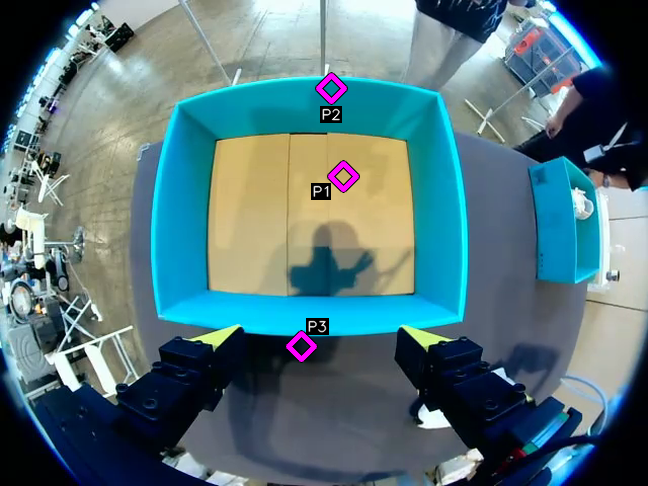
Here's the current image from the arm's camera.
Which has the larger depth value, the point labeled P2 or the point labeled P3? the point labeled P3
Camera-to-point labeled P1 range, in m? 0.339 m
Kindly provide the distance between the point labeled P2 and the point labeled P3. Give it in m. 0.398 m
